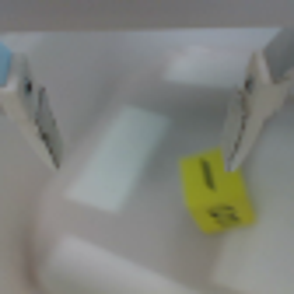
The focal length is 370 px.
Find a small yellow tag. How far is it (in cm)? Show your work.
Pixel: (211, 190)
Edge pixels: (186, 201), (242, 182)
Span in the image = sqrt((242 - 186)**2 + (201 - 182)**2) = 59 px
Physical span ~ 3.5 cm
Depth = focal length * physical span / span in the image = 370 * 3.5 / 59 = 21.9 cm
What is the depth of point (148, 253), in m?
0.246
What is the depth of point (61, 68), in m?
0.333
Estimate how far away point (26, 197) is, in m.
0.294
